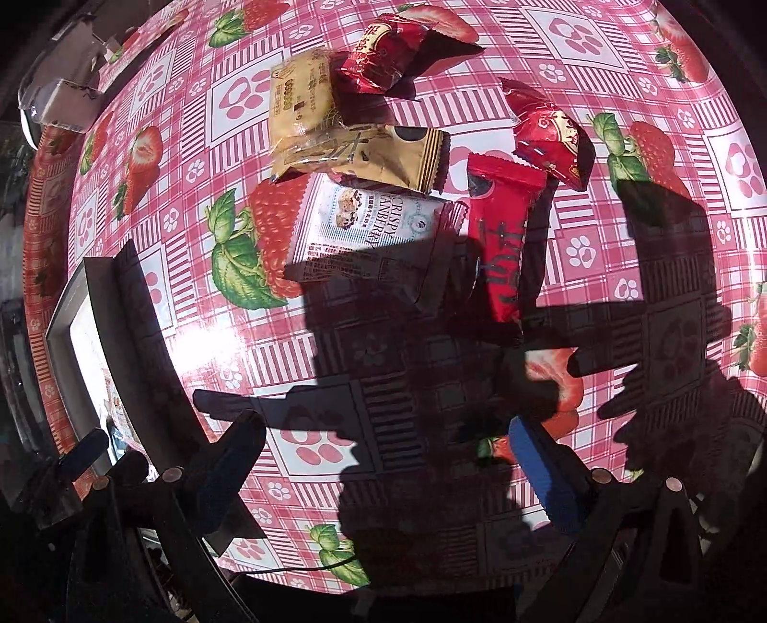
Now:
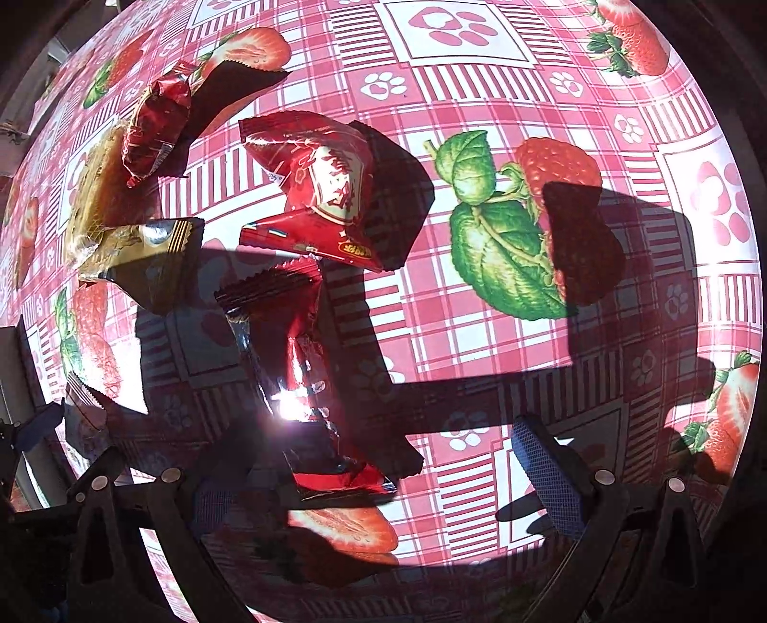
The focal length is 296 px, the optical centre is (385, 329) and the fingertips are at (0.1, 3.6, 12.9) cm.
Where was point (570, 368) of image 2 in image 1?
[673, 261]
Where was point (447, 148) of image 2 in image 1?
[598, 121]
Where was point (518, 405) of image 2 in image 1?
[651, 281]
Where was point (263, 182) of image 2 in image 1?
[495, 117]
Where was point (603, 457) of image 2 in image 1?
[696, 334]
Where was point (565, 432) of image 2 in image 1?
[675, 307]
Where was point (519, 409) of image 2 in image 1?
[652, 284]
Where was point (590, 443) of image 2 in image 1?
[688, 319]
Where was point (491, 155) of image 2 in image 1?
[619, 128]
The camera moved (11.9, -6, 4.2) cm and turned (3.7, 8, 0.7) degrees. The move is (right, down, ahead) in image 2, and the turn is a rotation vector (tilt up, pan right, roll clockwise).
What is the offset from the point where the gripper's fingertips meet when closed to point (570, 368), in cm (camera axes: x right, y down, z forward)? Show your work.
In image 1: (673, 261)
Lens distortion: too large to triangulate
Depth ≈ 11.8 cm
Right of the camera ≈ 8.7 cm
Down from the camera ≈ 1.8 cm
From the fingertips = (right, down, depth) - fingertips = (8.7, 1.8, 11.8) - (0.1, 3.6, 12.9) = (8.6, -1.8, -1.1) cm
Between the fingers? no
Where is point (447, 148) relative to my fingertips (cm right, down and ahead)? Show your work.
In image 1: (598, 121)
Lens distortion: too large to triangulate
Depth ≈ 11.0 cm
Right of the camera ≈ 2.7 cm
Down from the camera ≈ -7.9 cm
From the fingertips = (right, down, depth) - fingertips = (2.7, -7.9, 11.0) - (0.1, 3.6, 12.9) = (2.6, -11.5, -1.9) cm
Between the fingers? no
